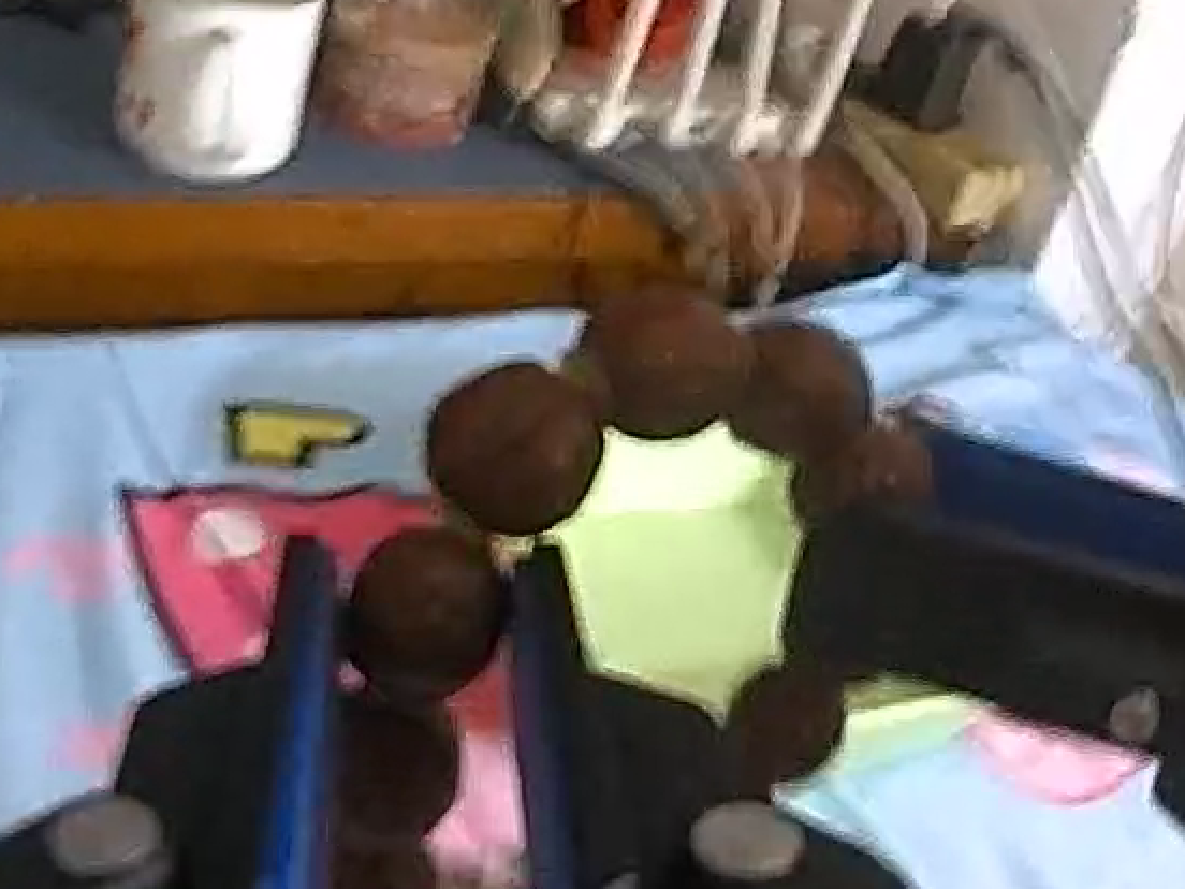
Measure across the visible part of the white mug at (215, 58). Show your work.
Real span ≈ 8.2 cm
Opposite edges: (126, 51), (314, 67)
Span in pixels = √((314 - 126)² + (67 - 51)²) = 189 px
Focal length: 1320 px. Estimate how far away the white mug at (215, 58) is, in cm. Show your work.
Distance from the camera = focal length × real span / span in pixels = 1320 × 8.2 / 189 = 57.3 cm
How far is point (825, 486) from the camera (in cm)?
13.9
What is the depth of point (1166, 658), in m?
0.109
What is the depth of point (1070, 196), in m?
0.720
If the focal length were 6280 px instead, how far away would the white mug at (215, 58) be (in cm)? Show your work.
Distance from the camera = focal length × real span / span in pixels = 6280 × 8.2 / 189 = 272.5 cm
